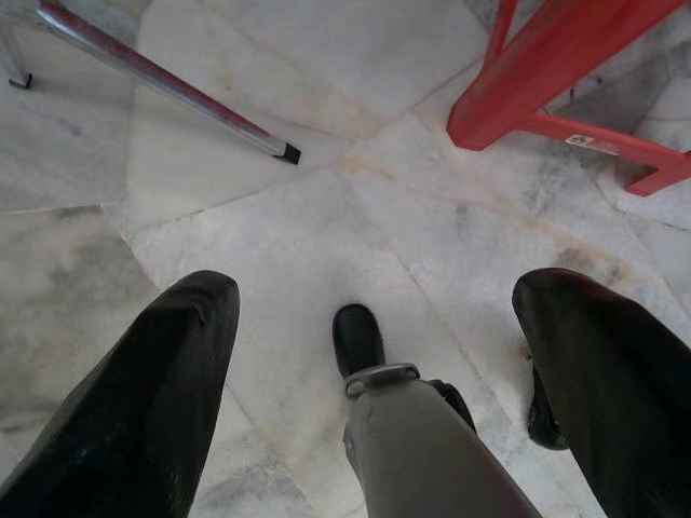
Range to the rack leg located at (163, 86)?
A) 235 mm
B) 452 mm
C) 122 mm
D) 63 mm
B
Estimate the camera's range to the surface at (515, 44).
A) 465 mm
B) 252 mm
A
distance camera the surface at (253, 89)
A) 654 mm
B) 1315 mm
A
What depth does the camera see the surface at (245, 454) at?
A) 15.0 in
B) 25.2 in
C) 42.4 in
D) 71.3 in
B
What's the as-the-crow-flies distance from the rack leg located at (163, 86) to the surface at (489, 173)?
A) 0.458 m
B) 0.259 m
A
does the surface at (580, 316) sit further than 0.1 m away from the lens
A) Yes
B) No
B
